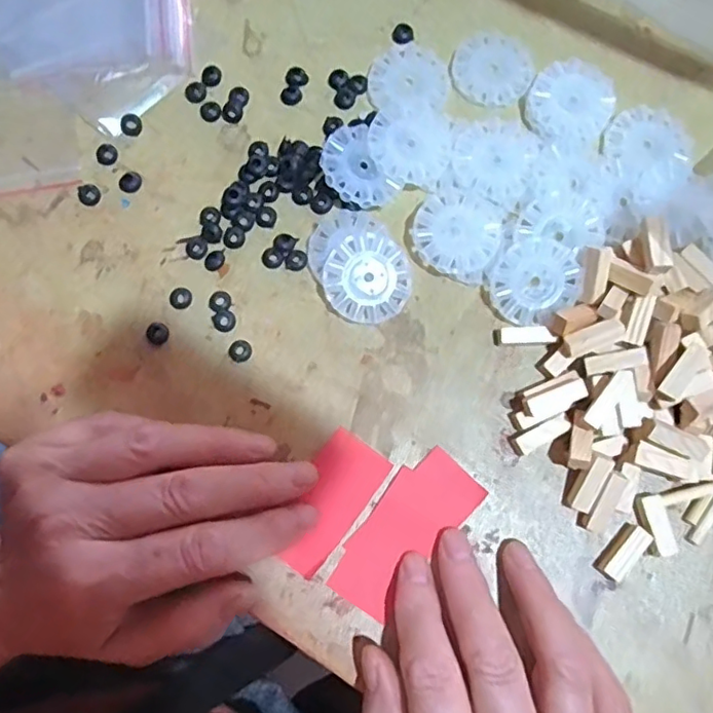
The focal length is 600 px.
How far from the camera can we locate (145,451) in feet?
0.737

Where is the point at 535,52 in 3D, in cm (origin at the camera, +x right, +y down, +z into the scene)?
(8.9, -15.2, 30.1)

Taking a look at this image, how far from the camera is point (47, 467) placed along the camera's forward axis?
22.5 centimetres

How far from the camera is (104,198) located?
28.5cm

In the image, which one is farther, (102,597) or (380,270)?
(380,270)

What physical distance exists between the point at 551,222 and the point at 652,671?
19.5cm

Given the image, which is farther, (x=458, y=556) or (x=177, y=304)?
(x=177, y=304)

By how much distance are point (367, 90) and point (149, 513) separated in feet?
0.719

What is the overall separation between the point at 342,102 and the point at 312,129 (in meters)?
0.021

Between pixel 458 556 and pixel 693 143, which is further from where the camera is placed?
pixel 693 143

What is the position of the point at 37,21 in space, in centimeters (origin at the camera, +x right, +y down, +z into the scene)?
(-15.6, -16.4, 29.4)

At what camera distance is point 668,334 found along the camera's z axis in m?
0.257

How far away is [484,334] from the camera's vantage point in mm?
275

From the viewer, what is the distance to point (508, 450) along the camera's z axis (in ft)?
0.870

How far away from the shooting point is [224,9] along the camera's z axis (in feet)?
1.006

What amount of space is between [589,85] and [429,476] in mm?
201

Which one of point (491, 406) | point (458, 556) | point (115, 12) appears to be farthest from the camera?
point (115, 12)

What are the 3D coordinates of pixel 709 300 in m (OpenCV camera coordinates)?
(0.153, -0.024, 0.262)

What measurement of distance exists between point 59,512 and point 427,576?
0.468 ft

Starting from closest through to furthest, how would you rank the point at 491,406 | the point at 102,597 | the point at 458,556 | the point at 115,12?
1. the point at 102,597
2. the point at 458,556
3. the point at 491,406
4. the point at 115,12

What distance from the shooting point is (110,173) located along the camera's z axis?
287 mm

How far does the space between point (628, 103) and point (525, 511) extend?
203mm

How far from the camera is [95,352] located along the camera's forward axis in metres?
0.269
